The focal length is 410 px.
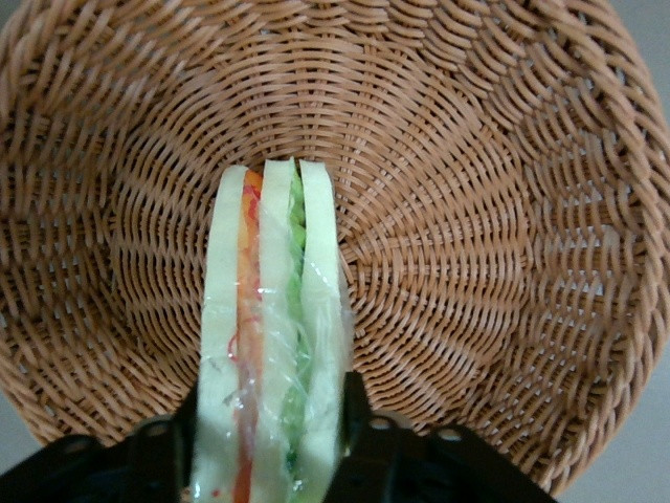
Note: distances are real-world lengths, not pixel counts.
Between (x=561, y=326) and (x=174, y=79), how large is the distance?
0.213 m

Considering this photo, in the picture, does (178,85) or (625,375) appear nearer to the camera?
(625,375)

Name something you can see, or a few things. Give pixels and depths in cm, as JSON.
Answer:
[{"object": "sandwich", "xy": [274, 347], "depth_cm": 13.5}, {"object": "basket", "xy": [471, 210], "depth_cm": 19.4}]

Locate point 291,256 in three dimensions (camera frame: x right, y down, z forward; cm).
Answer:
(-1.7, 0.0, 14.8)

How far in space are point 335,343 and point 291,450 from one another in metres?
0.037

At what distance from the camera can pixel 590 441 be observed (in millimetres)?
170

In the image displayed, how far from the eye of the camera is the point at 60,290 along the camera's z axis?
7.66 inches

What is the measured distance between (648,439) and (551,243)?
142mm

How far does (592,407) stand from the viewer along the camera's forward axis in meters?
0.172

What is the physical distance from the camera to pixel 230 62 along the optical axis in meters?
0.186

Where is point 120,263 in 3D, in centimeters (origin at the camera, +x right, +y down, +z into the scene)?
(-11.2, 0.3, 20.9)

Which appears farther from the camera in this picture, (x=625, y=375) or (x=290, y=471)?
(x=625, y=375)

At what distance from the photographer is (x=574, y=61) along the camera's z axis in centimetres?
14.7

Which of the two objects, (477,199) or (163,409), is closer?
(477,199)

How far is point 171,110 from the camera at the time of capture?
0.190 m

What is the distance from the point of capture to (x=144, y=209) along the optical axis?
0.655ft

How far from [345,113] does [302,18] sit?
0.144ft

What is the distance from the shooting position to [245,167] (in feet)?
0.583
